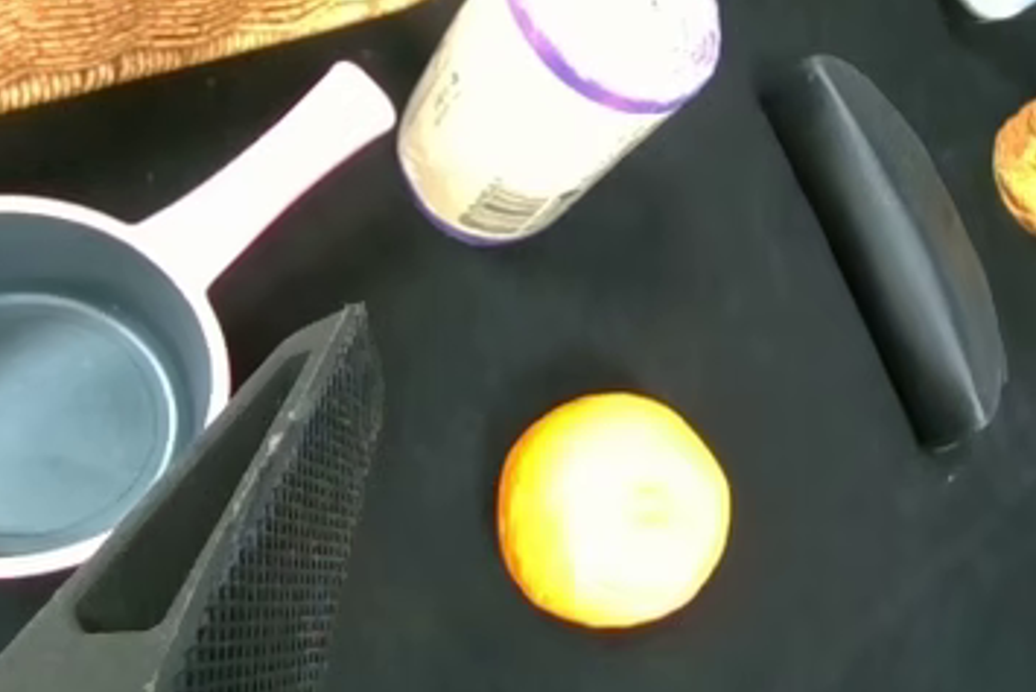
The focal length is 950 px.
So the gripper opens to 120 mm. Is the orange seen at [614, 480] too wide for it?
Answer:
nope
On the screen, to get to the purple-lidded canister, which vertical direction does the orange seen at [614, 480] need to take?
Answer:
up
